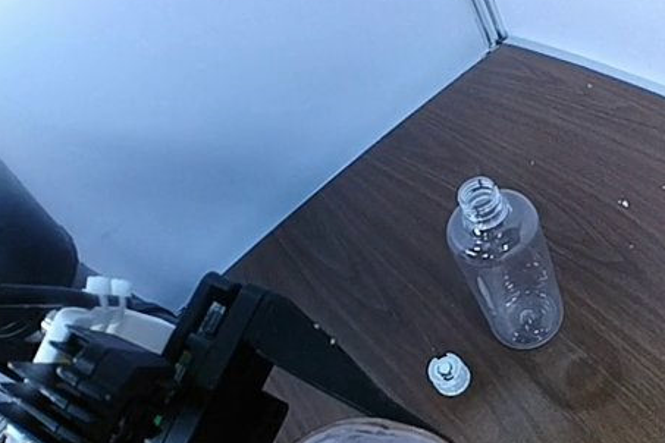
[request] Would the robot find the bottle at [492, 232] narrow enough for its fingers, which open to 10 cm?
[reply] yes
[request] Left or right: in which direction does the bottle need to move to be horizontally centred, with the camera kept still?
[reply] left
